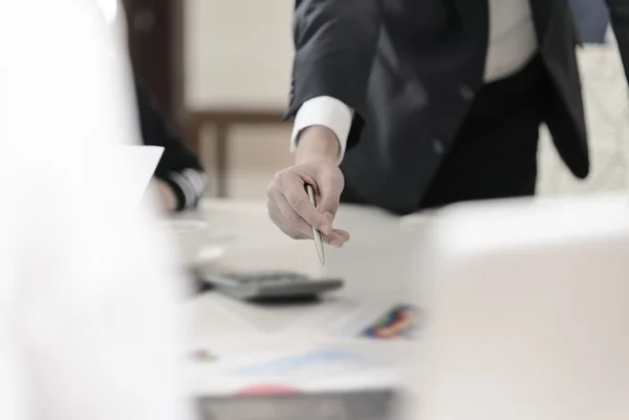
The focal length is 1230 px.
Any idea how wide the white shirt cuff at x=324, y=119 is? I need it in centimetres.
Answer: Something like 9.6 centimetres.
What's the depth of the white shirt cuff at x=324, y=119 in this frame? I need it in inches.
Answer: The white shirt cuff at x=324, y=119 sits about 68.8 inches away.
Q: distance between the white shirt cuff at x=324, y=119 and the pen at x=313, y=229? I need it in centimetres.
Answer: 24.9 centimetres or so.
